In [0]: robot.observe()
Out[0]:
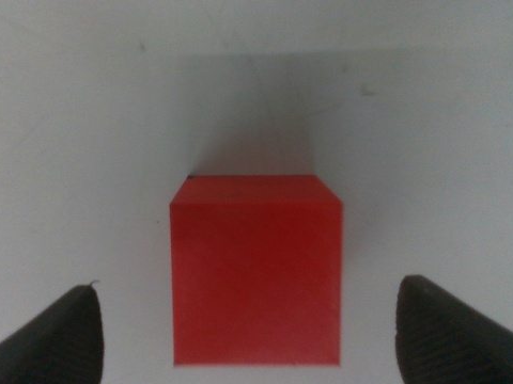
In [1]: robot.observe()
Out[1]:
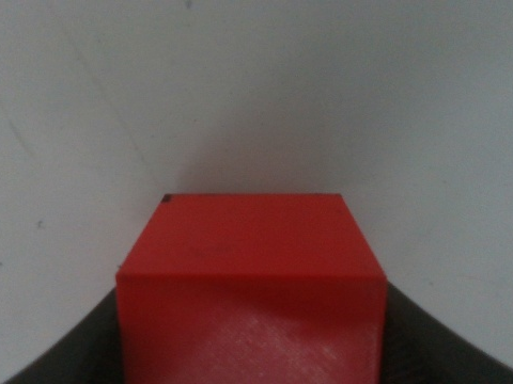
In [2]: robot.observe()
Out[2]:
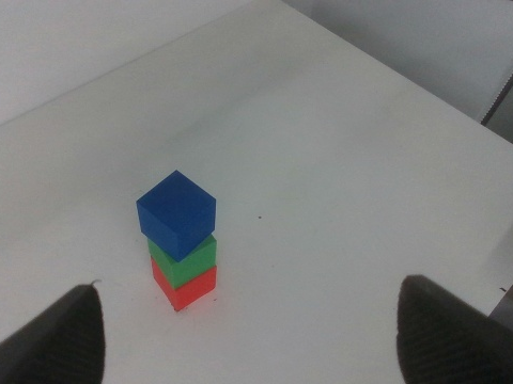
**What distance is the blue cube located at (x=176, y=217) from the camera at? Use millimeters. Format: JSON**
{"result_mm": 410}

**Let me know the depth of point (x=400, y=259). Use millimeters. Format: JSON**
{"result_mm": 570}

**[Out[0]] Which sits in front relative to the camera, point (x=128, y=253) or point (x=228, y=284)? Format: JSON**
{"result": "point (x=228, y=284)"}

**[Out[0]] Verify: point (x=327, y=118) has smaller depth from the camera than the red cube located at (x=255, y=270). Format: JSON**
{"result": false}

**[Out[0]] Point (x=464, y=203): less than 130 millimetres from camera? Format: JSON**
{"result": false}

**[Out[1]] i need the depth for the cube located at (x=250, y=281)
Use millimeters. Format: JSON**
{"result_mm": 91}

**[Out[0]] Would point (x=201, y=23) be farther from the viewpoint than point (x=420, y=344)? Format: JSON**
{"result": true}

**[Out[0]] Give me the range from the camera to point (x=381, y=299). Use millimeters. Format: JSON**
{"result_mm": 191}

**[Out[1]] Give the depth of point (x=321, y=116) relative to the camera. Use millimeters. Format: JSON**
{"result_mm": 143}

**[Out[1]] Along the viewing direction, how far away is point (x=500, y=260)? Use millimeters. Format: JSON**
{"result_mm": 163}

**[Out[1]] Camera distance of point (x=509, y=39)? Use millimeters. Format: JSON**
{"result_mm": 144}

